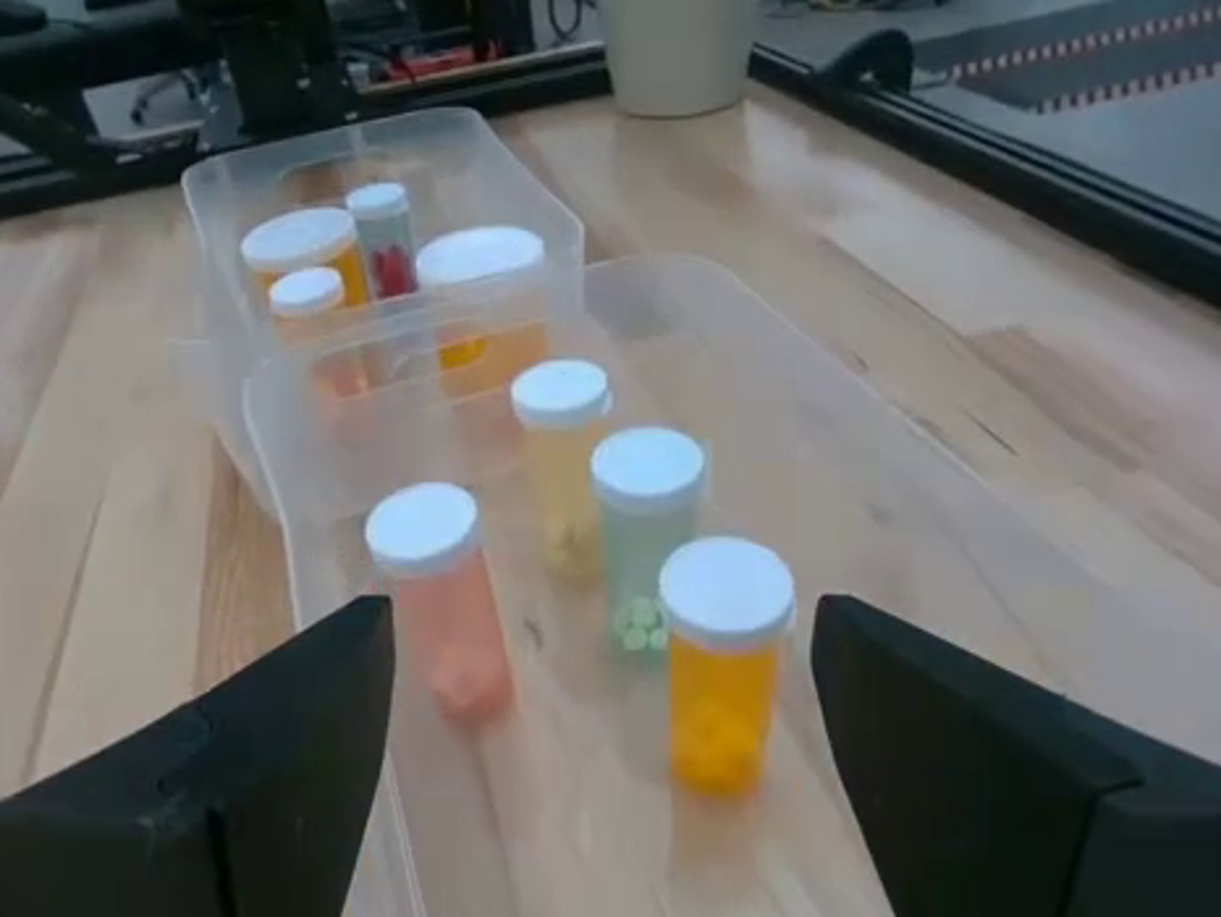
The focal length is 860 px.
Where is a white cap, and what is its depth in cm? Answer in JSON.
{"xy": [727, 580], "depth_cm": 17.6}
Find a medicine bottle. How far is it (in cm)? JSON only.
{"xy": [645, 459], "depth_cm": 21.1}
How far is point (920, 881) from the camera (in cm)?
8.4
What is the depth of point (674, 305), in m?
0.410
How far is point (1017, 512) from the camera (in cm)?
27.5
